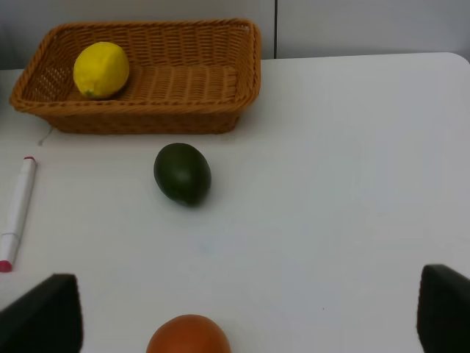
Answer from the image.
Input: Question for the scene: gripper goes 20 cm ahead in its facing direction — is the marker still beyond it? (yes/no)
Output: yes
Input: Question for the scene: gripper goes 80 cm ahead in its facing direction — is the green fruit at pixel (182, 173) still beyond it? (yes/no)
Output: no
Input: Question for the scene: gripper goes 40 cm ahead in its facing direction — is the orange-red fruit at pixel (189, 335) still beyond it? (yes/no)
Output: no
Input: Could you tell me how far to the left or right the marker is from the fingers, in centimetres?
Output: The left/right gap between the gripper fingers and the marker measures 24.1 cm left.
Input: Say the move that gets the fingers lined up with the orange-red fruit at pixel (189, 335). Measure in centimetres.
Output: Aligning the claw with the orange-red fruit at pixel (189, 335) in the tool frame takes 3.7 cm left and 16.3 cm down.
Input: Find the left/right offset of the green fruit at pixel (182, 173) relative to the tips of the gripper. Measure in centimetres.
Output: Taken left-right from the claw, the green fruit at pixel (182, 173) is located 5.6 cm left.
